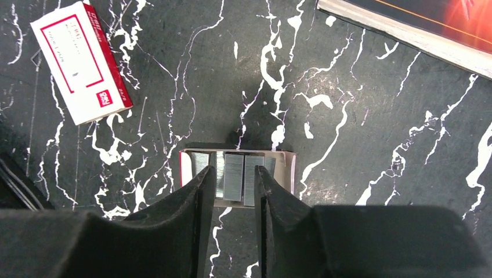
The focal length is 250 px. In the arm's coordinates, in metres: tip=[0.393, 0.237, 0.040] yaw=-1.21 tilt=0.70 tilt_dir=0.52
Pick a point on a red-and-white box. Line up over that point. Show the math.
Red-and-white box: pixel (69, 33)
Where the gripper would land: (237, 163)
Gap right in the image ≈ -0.104 m
Gap up in the image ≈ 0.083 m
Image right, in the arm's axes = (cos(yaw), sin(yaw)) = (cos(-1.21), sin(-1.21)) = (0.353, -0.936)
Image up, in the arm's axes = (-sin(yaw), cos(yaw)) = (0.936, 0.353)
Move = gap right × image right + gap up × image up = -0.104 × (0.353, -0.936) + 0.083 × (0.936, 0.353) = (0.041, 0.127) m
New position = tip + move = (0.393, 0.237) + (0.041, 0.127) = (0.434, 0.364) m
Length of the move = √(0.041² + 0.127²) = 0.133 m
Lined up before moving (within 0.02 m)? 0.133 ≥ 0.02, so no
